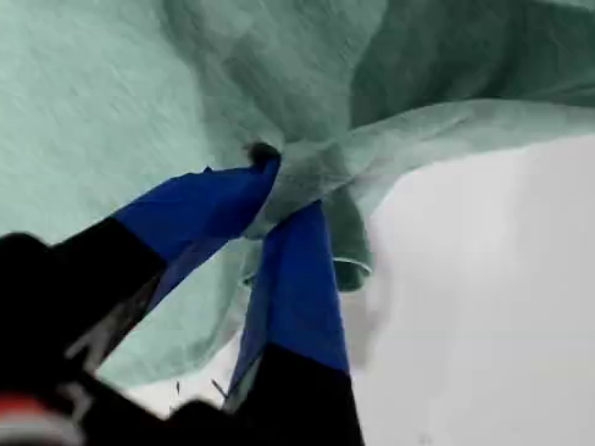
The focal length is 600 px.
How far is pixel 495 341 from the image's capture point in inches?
10.09

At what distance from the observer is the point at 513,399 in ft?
0.88

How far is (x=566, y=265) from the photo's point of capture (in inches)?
9.01

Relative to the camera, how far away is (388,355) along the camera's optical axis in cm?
27.6

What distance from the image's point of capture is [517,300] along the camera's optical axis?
24.3 centimetres

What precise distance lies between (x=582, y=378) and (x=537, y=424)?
33 millimetres

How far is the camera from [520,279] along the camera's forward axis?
0.24 metres

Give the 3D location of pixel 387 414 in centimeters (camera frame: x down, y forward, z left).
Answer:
(9.3, 29.5, -4.3)

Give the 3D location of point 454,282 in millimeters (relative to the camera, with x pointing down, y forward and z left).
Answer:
(24, 248, -64)

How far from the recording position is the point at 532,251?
0.756 ft

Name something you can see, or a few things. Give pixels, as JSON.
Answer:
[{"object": "tshirt", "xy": [71, 66]}]

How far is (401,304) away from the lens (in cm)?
26.0
